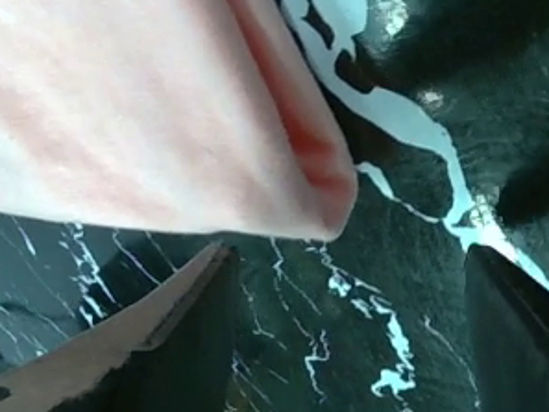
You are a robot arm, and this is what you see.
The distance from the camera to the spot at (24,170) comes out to 217 millimetres.
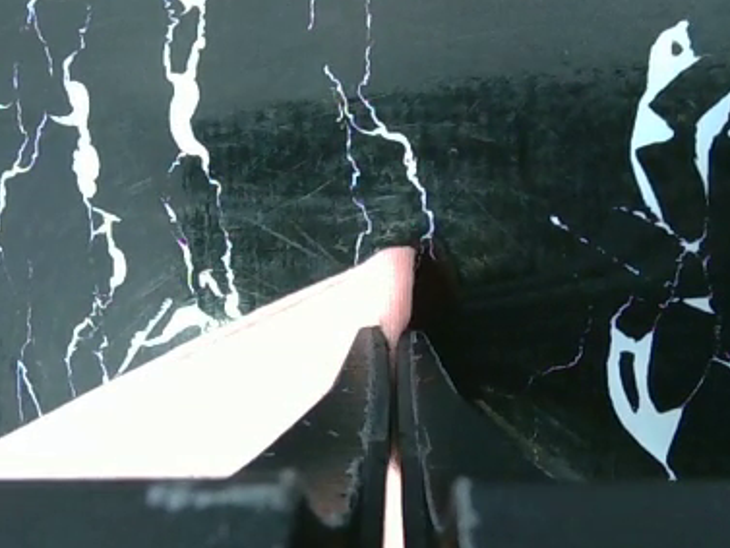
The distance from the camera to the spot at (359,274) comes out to 159 millimetres.
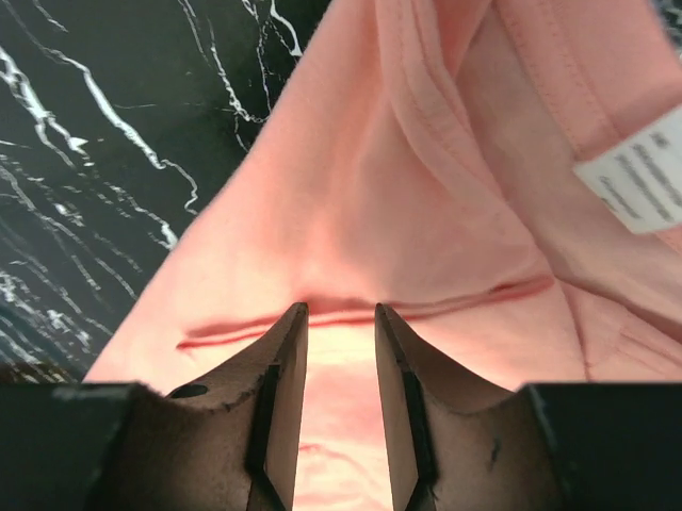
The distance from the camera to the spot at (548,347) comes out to 142 millimetres.
